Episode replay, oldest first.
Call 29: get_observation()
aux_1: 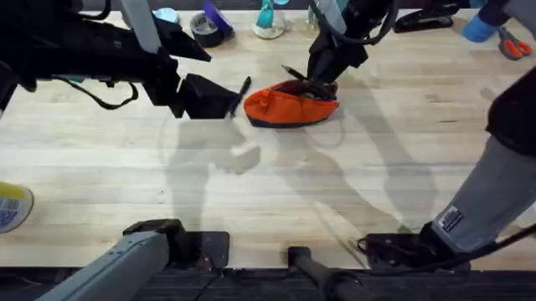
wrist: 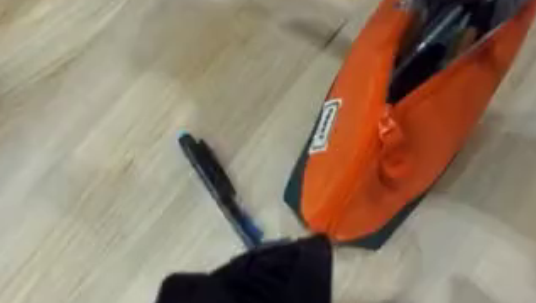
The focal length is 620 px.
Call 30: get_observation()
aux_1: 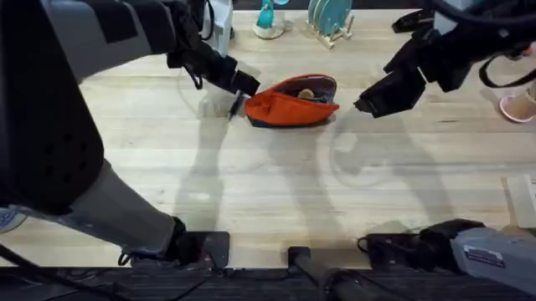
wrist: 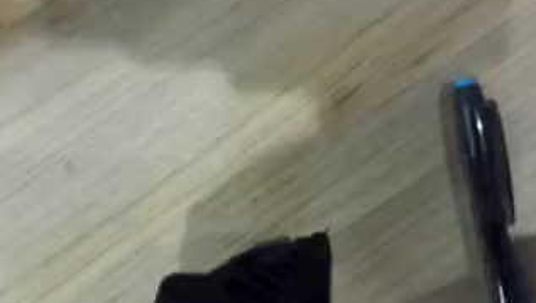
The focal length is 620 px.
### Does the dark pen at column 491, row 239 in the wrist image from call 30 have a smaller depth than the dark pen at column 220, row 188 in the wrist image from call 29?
Yep.

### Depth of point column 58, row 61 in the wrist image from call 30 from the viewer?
225 millimetres.

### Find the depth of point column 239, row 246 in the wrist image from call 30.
227 millimetres.

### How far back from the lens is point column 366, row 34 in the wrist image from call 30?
223 millimetres.

